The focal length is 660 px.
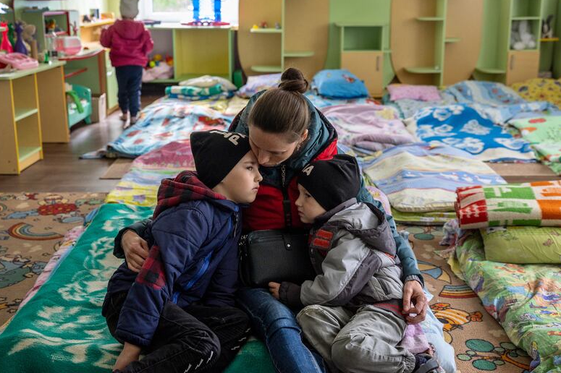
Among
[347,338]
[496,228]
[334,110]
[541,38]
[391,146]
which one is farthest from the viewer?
[541,38]

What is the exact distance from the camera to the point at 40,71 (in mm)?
5029

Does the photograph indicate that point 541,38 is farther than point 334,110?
Yes

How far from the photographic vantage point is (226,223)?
1758mm

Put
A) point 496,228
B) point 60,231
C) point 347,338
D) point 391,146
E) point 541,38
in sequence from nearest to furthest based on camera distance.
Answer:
point 347,338 < point 496,228 < point 60,231 < point 391,146 < point 541,38

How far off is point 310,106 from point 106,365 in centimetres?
92

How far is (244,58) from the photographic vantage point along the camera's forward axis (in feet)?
21.5

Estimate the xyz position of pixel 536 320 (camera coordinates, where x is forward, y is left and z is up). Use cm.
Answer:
(217, -84, -44)

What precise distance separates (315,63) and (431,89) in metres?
1.17

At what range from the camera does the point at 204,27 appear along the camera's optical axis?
6.84m

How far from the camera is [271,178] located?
1954 mm

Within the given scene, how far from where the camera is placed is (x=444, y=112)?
5.13 metres

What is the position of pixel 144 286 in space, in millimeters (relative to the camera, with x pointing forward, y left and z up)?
(1541, 319, -235)

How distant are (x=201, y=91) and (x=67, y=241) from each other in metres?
3.25

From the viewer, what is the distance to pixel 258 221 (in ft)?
6.34

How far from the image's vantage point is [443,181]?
138 inches

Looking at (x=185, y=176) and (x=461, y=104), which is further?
(x=461, y=104)

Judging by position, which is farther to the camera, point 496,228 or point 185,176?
point 496,228

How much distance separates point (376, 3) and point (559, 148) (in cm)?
263

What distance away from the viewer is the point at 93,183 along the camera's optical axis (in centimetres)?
401

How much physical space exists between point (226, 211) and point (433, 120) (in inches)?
142

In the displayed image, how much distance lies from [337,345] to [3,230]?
2.20 metres

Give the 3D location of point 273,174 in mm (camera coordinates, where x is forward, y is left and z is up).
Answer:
(1956, 22, 36)
